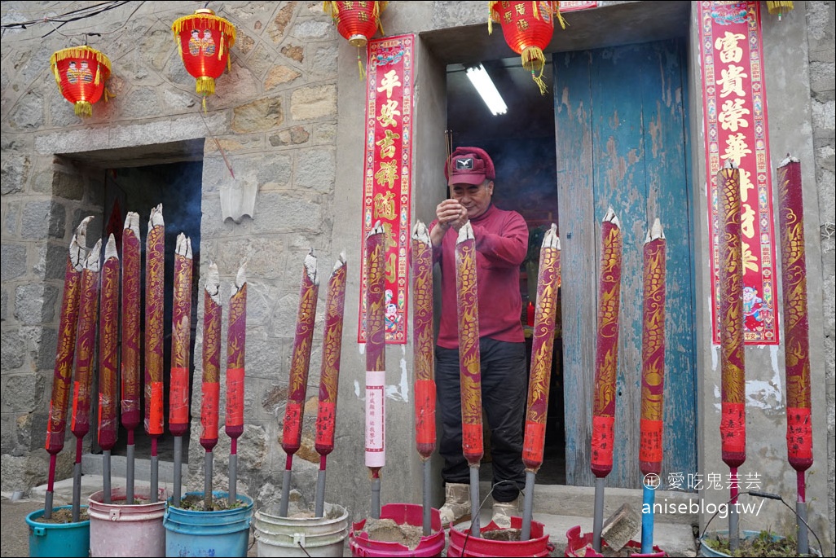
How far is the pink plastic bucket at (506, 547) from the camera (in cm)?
196.9
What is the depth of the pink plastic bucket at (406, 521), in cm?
208.8
